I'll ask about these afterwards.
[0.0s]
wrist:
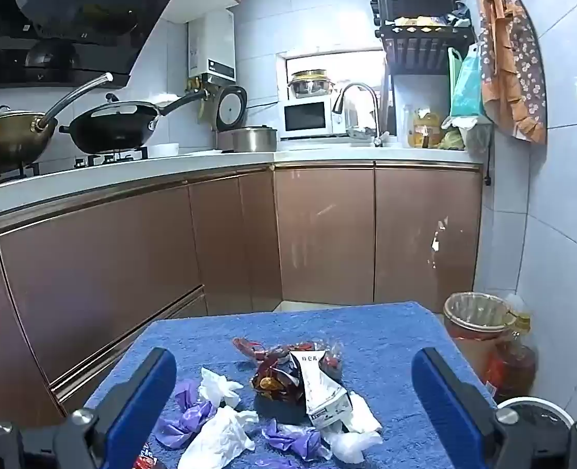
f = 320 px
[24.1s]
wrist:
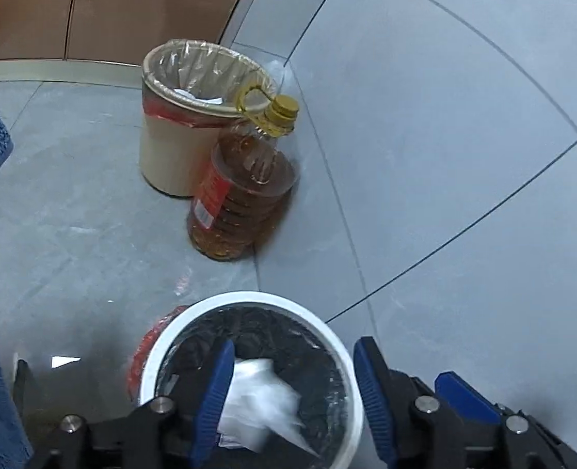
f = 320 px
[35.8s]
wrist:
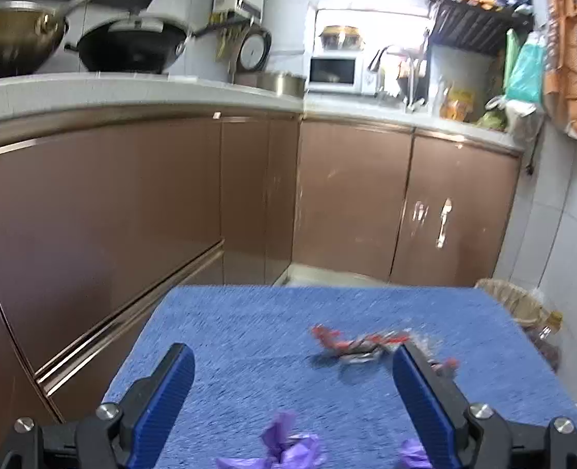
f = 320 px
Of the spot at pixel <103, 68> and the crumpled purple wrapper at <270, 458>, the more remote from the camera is the spot at pixel <103, 68>.
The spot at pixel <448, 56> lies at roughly 53.7 in from the camera.
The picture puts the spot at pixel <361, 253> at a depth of 52.0 in.
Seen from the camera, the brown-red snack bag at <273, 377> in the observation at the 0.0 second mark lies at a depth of 13.6 in.
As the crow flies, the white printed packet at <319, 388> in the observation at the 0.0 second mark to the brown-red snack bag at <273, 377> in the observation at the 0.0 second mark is 2.2 in.
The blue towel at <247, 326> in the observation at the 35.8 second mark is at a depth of 16.2 in.
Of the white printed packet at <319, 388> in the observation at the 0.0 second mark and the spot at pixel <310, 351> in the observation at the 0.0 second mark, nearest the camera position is the white printed packet at <319, 388> in the observation at the 0.0 second mark.
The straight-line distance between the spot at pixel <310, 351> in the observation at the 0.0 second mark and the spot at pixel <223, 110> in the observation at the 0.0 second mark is 65.9 in.
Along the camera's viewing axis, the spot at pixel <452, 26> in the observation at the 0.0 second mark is 37.7 in out.
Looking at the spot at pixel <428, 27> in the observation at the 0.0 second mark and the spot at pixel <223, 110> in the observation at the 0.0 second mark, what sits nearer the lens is the spot at pixel <428, 27> in the observation at the 0.0 second mark.
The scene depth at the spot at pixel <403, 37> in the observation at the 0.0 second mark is 41.9 in.
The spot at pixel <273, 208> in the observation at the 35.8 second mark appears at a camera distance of 44.0 in.
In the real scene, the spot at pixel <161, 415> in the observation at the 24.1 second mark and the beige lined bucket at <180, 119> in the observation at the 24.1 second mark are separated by 20.3 in, point to point.
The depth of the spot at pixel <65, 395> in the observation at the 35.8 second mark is 13.7 in.
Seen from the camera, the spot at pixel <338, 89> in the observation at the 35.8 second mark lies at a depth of 63.2 in.
